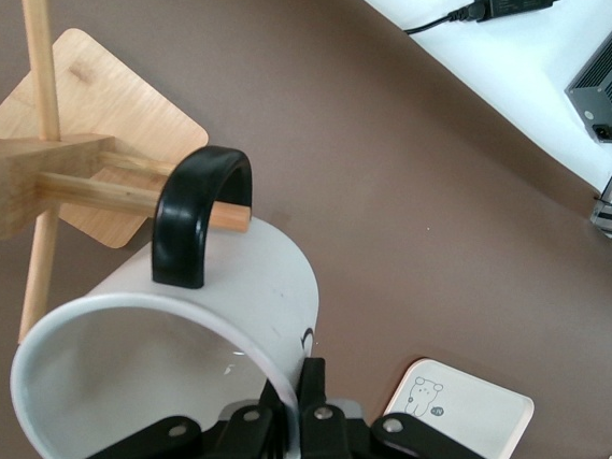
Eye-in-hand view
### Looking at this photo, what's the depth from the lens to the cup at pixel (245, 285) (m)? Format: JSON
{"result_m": 0.134}

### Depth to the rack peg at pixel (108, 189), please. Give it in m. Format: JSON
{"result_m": 0.175}

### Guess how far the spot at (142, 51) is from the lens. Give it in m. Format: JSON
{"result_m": 0.421}

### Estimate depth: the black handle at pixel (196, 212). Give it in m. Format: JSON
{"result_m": 0.114}

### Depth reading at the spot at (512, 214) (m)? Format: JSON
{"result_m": 0.624}

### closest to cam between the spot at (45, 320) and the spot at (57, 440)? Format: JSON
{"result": "spot at (45, 320)"}

